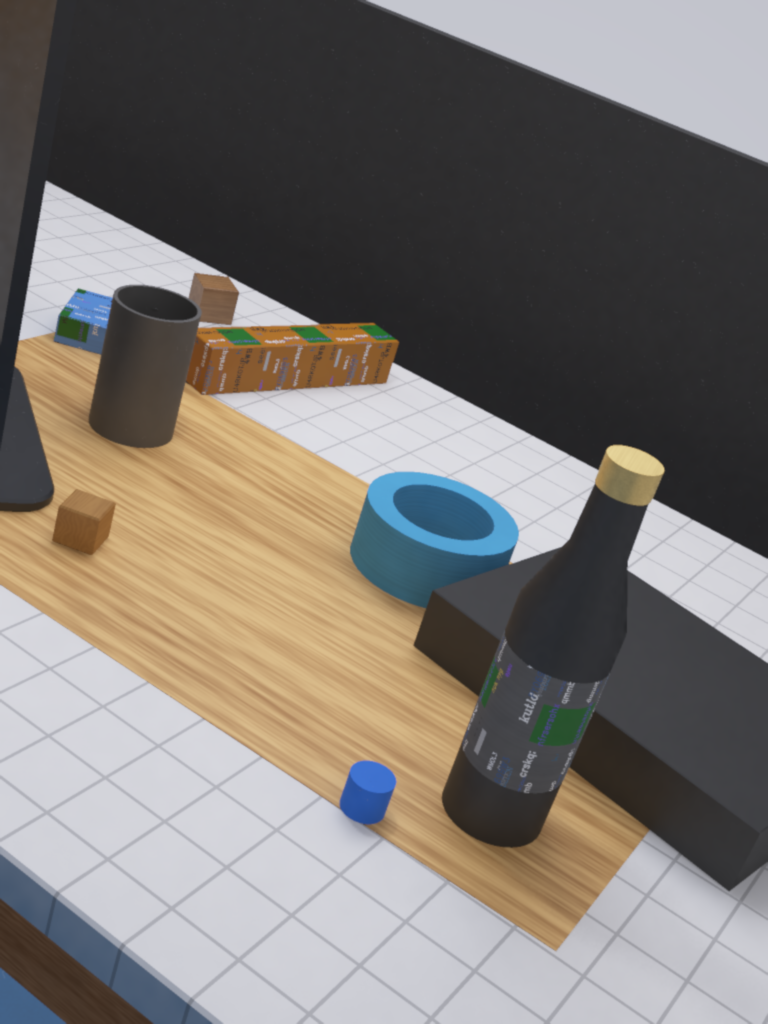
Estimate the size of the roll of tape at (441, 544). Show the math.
True size ≈ 10.8 cm
Opposite edges: (359, 517), (504, 565)
Size in pixels = √((504 - 359)² + (565 - 517)²) = 153 px
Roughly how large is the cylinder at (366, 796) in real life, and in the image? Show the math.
True size ≈ 3.3 cm
Opposite edges: (358, 821), (377, 763)
Size in pixels = √((377 - 358)² + (821 - 763)²) = 61 px
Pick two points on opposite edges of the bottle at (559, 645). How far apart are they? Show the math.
True size ≈ 5.8 cm
Opposite edges: (507, 624), (612, 666)
Size in pixels = √((612 - 507)² + (666 - 624)²) = 113 px
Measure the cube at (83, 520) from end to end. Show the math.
True size ≈ 3.7 cm
Opposite edges: (74, 548), (93, 495)
Size in pixels = √((93 - 74)² + (548 - 495)²) = 56 px
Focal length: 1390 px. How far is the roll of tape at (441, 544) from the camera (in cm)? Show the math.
Distance = focal length · true size / size in pixels = 1390 · 10.8 / 153 = 98.1 cm
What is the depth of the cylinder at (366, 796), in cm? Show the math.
Distance = focal length · true size / size in pixels = 1390 · 3.3 / 61 = 75.2 cm
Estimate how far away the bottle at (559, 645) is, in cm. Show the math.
Distance = focal length · true size / size in pixels = 1390 · 5.8 / 113 = 71.3 cm
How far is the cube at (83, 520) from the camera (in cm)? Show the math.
Distance = focal length · true size / size in pixels = 1390 · 3.7 / 56 = 91.8 cm
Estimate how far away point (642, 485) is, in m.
0.679
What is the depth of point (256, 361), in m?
1.182
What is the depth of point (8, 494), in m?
0.924
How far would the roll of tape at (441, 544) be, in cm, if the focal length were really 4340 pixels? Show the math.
Distance = focal length · true size / size in pixels = 4340 · 10.8 / 153 = 306.4 cm
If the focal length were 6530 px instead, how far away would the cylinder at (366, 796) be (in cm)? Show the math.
Distance = focal length · true size / size in pixels = 6530 · 3.3 / 61 = 353.3 cm
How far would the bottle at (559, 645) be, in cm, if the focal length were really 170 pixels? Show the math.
Distance = focal length · true size / size in pixels = 170 · 5.8 / 113 = 8.7 cm
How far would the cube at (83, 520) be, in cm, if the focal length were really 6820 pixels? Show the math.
Distance = focal length · true size / size in pixels = 6820 · 3.7 / 56 = 450.6 cm
